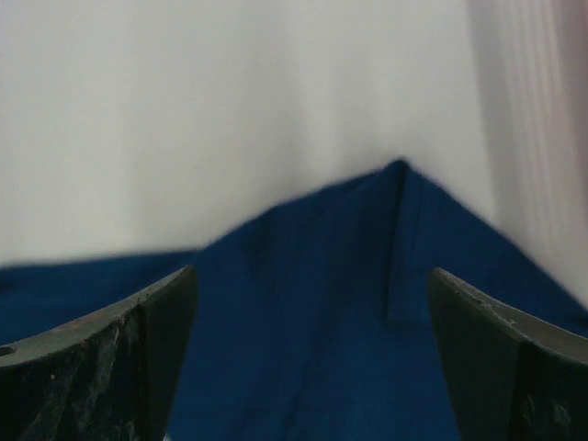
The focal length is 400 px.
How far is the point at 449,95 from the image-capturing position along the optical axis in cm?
22.7

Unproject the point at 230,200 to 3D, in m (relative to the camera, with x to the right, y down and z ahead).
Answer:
(-0.039, -0.012, 0.247)

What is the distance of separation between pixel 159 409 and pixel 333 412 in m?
0.142

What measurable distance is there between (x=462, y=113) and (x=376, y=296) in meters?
0.118

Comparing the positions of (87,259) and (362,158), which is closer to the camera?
(362,158)

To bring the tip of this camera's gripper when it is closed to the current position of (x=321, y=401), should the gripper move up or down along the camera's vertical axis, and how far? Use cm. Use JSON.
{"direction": "down", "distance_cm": 8.5}

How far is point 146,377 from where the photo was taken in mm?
107

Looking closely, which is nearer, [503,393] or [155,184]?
[503,393]

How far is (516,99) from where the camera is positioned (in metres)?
0.220

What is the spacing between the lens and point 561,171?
214mm

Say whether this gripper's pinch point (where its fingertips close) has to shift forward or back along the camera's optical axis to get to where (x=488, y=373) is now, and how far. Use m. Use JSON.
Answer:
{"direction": "back", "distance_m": 0.055}

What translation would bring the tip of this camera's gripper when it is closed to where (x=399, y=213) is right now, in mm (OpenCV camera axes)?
(54, -25, 78)

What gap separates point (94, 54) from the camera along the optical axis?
0.877 feet

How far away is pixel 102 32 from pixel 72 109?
2.13 inches

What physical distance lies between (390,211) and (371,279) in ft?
0.135

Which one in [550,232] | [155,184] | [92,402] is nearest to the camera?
[92,402]

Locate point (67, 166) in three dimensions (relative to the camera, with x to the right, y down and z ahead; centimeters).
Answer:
(-14.6, -3.5, 26.7)

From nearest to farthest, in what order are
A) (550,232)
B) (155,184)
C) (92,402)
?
(92,402)
(550,232)
(155,184)

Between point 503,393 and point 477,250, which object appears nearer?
point 503,393

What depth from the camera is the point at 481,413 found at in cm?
9.8

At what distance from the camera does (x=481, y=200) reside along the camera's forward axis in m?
0.221

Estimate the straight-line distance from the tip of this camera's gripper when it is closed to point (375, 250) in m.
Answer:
0.090

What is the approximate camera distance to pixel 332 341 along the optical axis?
0.760 ft

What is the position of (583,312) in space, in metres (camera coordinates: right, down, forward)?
(0.159, 0.051, 0.205)

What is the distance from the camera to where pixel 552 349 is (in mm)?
73

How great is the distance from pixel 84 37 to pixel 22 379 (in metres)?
0.269

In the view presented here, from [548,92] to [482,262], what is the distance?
4.15 inches
